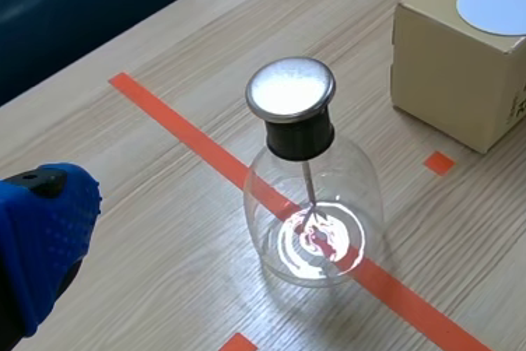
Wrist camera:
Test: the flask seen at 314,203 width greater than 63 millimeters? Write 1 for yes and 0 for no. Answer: 1
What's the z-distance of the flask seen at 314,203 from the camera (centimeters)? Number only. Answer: 33.7
